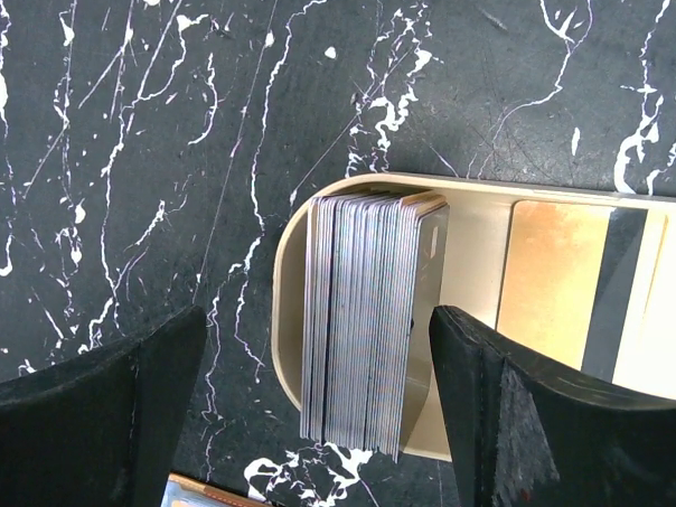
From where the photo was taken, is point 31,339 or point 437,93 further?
point 31,339

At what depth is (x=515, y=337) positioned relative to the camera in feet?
0.61

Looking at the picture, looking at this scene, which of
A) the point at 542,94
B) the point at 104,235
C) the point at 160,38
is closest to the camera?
the point at 542,94

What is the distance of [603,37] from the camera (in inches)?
6.29

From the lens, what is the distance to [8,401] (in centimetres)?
6.5

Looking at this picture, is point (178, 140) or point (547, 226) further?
point (178, 140)

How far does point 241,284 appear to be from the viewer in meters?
0.21

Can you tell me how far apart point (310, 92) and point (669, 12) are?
0.13 metres

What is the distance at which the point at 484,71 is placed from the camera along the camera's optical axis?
0.17 metres

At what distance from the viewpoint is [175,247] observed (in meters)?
0.21

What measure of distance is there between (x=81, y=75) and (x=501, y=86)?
0.19m

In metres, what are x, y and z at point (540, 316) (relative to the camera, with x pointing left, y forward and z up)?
(-0.084, 0.181, -0.026)

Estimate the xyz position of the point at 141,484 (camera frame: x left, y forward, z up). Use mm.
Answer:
(44, 96, -51)

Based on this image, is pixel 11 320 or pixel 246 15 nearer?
pixel 246 15

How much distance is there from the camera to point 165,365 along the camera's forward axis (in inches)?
4.34

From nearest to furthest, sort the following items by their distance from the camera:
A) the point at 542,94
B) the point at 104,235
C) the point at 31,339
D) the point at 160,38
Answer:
1. the point at 542,94
2. the point at 160,38
3. the point at 104,235
4. the point at 31,339

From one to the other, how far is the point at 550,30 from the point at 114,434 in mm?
187

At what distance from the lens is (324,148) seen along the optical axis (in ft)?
0.62

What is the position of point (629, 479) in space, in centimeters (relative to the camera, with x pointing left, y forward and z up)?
(-3.8, 5.5, -2.9)

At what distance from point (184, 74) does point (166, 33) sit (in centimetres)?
1.9

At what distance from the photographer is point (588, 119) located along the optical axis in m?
0.17

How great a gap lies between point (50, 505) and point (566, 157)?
0.608 feet
